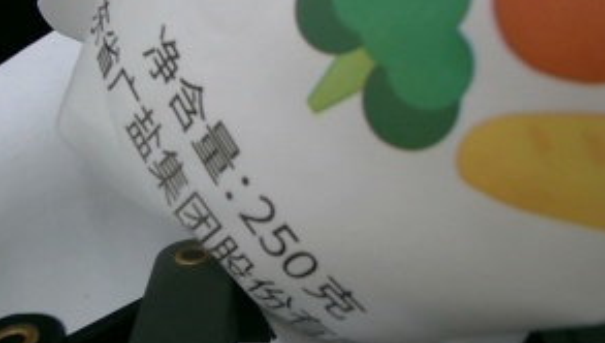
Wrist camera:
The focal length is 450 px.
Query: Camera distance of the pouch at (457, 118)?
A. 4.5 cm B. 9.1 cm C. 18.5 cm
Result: A. 4.5 cm
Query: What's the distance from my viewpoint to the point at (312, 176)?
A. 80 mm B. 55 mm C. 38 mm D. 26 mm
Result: B. 55 mm
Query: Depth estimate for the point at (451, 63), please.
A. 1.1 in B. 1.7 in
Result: B. 1.7 in
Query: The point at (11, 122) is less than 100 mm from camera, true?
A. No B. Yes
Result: A. No
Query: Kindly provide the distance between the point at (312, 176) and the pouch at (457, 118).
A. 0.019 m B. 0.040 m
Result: A. 0.019 m
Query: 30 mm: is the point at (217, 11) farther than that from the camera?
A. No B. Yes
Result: B. Yes
